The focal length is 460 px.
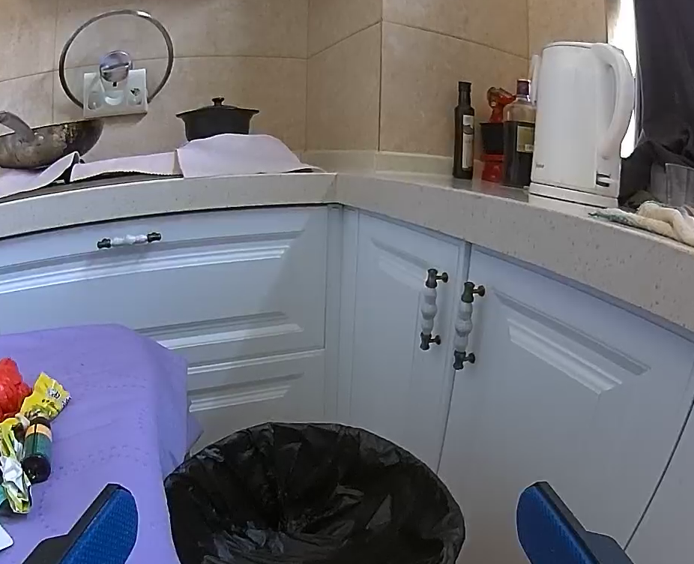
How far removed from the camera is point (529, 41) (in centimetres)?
107.4

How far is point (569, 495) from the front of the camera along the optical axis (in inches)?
16.91

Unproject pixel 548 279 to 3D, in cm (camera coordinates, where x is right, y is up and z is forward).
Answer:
(21.4, 0.9, 46.1)

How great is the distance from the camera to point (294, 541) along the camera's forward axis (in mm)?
437

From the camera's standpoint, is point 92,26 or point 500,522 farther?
point 92,26

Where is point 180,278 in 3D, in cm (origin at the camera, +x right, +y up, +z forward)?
(-31.3, 1.3, 83.5)

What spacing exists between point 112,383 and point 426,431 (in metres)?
0.49

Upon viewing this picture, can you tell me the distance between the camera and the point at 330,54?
3.898 ft

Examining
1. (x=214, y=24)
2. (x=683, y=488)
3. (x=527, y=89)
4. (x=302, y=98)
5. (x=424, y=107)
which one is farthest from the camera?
(x=302, y=98)

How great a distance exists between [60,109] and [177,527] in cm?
123.3

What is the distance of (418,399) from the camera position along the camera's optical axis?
28.29 inches

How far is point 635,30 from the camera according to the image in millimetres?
828

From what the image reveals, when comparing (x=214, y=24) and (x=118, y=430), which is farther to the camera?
(x=214, y=24)

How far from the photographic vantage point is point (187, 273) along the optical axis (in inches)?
32.98

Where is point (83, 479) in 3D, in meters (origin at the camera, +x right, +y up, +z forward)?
(-0.185, -0.131, 0.263)

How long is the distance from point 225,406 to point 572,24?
4.085 feet

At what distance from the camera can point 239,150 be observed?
0.96 metres

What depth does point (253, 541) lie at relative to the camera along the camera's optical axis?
426 mm

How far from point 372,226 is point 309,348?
0.32 metres

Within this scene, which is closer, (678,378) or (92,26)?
(678,378)

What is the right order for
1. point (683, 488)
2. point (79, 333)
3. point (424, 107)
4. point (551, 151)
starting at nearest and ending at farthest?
1. point (683, 488)
2. point (79, 333)
3. point (551, 151)
4. point (424, 107)

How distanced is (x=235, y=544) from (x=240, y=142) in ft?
2.75

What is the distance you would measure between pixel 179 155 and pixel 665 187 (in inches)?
37.73
